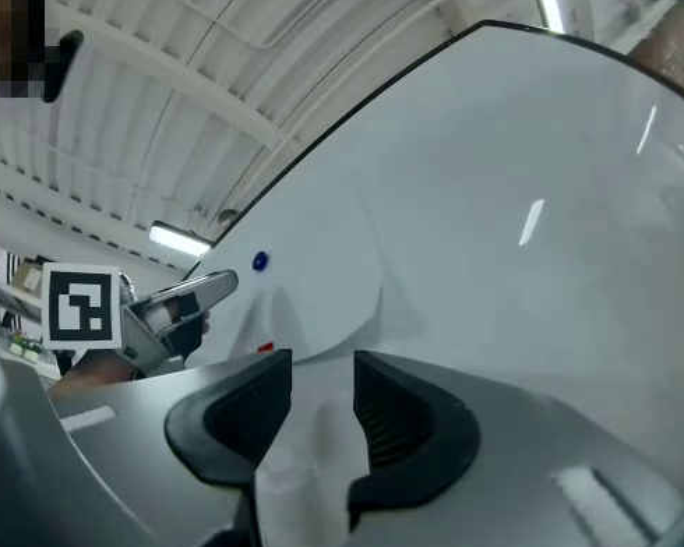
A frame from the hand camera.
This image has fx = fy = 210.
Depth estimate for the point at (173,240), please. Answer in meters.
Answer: I'd say 1.295 meters.
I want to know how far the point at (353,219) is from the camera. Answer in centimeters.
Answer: The camera is 21.7 centimeters from the point at (353,219).
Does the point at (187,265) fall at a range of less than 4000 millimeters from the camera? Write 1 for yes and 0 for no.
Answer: 1
